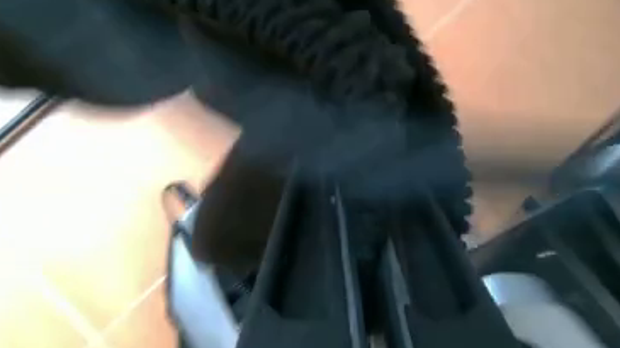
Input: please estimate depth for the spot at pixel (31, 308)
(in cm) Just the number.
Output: 114.4
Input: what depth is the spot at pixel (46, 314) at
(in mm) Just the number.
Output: 1149
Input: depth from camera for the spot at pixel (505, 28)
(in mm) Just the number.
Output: 1384
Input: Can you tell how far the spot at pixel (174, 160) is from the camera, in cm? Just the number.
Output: 121.3
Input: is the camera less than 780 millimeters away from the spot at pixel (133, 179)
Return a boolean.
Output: False
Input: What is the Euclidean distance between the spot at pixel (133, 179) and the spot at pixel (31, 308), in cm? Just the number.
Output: 33.8
